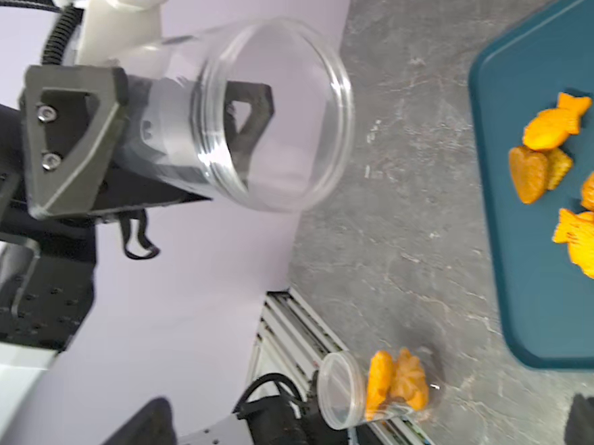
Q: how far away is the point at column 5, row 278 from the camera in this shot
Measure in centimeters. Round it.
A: Approximately 30 centimeters.
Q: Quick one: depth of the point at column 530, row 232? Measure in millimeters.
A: Approximately 401 millimeters.
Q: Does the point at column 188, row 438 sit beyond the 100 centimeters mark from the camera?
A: Nope.
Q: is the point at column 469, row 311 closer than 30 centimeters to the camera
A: Nope.
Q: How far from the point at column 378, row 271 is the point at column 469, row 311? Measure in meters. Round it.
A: Approximately 0.16 meters.
